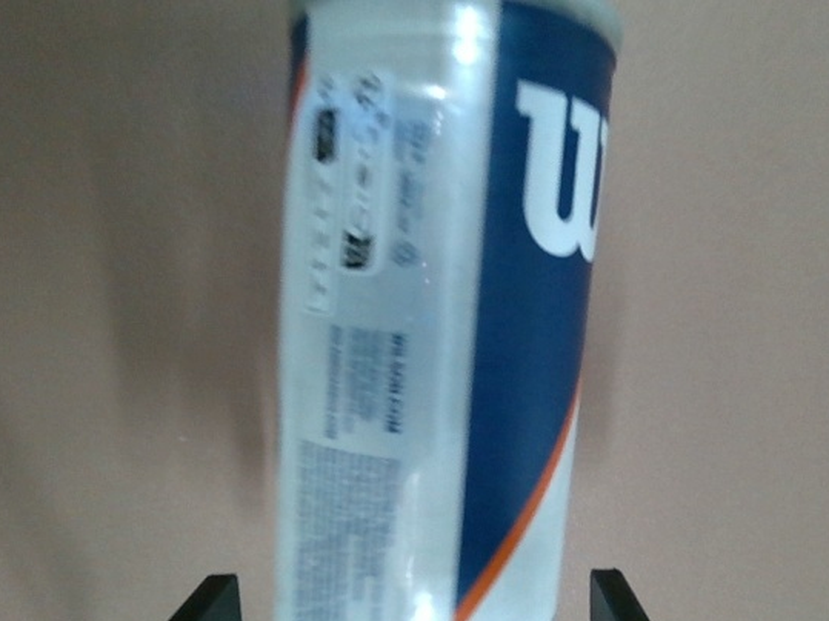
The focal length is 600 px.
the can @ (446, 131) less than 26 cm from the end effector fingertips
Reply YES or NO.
YES
